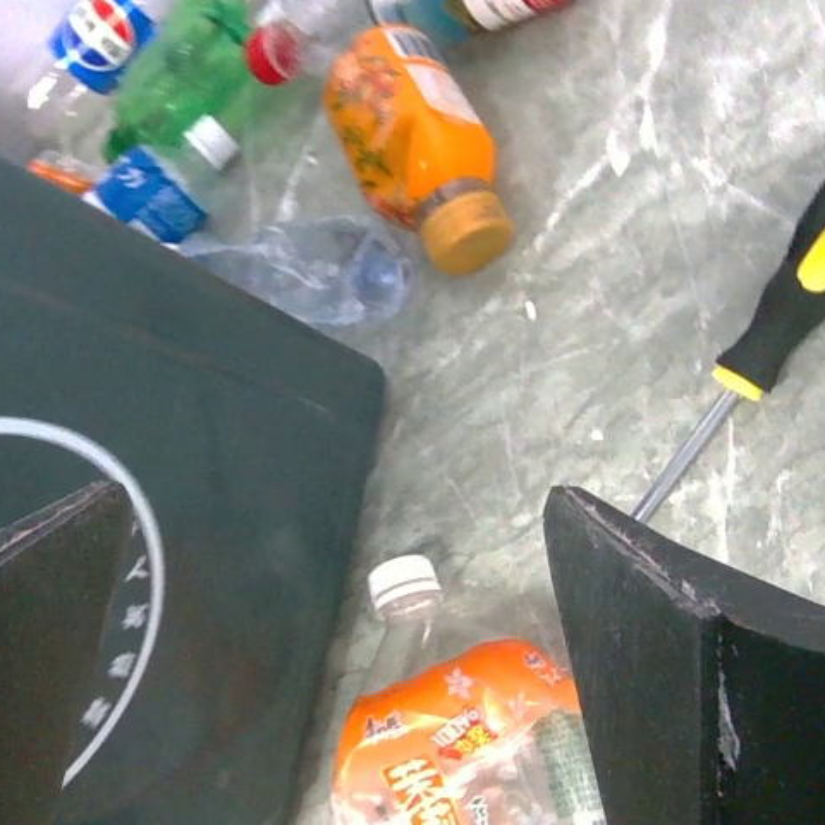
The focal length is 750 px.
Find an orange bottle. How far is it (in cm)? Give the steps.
Position in the image: (415, 138)
Edge pixels: (350, 44), (489, 262)
Apparent span = √((489 - 350)² + (262 - 44)²) = 259 px
True span ≈ 12.1 cm
Depth = focal length × true span / apparent span = 750 × 12.1 / 259 = 35.0 cm
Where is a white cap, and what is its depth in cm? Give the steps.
Position in the image: (404, 576)
Edge pixels: (368, 589), (434, 569)
Apparent span = √((434 - 368)² + (589 - 569)²) = 69 px
True span ≈ 3.0 cm
Depth = focal length × true span / apparent span = 750 × 3.0 / 69 = 32.6 cm
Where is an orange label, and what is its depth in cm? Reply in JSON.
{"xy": [451, 721], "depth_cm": 26.9}
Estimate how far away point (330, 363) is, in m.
0.33
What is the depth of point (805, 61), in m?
0.29
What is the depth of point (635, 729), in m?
0.10
